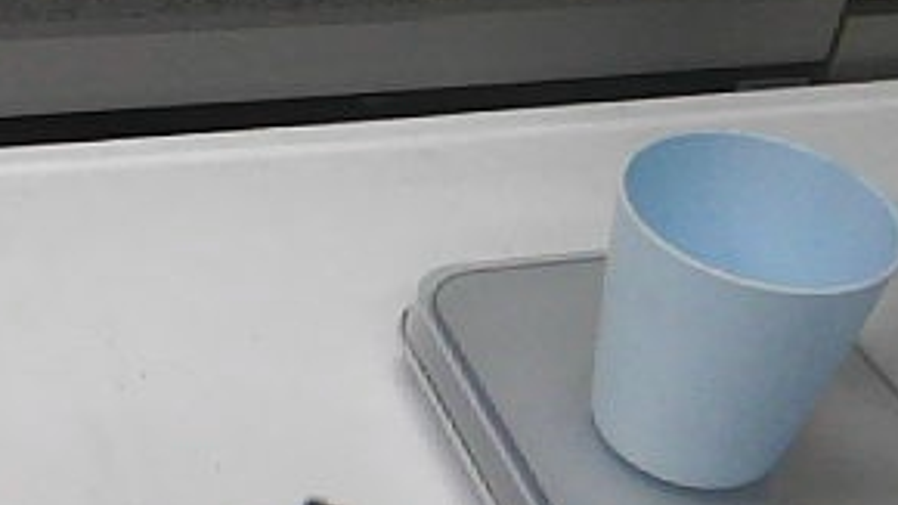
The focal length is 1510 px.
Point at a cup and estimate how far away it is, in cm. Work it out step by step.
Pixel: (698, 357)
Edges: (624, 456), (802, 148)
Apparent span = sqrt((802 - 624)**2 + (456 - 148)**2) = 356 px
Actual span ~ 10.1 cm
Distance from the camera = focal length * actual span / apparent span = 1510 * 10.1 / 356 = 42.8 cm
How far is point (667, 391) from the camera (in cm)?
41.6
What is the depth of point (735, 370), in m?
0.401
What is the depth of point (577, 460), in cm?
44.5
